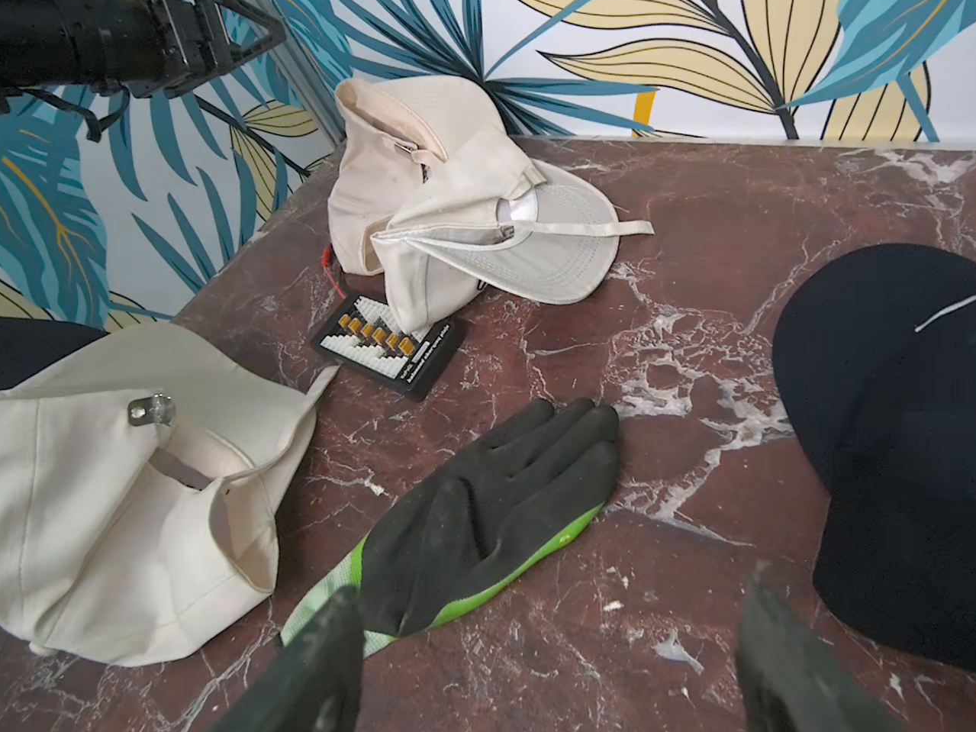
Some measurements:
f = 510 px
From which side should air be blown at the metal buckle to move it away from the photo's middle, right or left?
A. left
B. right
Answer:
B. right
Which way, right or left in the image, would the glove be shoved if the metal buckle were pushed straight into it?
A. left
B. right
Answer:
B. right
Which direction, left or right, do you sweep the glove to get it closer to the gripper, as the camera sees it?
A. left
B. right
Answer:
B. right
